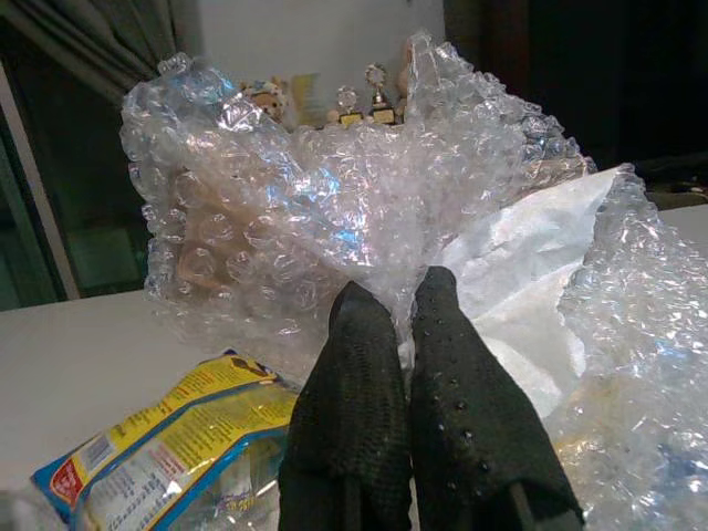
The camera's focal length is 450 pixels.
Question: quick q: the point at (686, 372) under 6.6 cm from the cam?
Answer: No

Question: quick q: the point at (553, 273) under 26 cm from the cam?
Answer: Yes

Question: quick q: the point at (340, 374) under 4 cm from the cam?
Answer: No

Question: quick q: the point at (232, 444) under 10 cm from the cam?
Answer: No

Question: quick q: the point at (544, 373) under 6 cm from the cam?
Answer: No

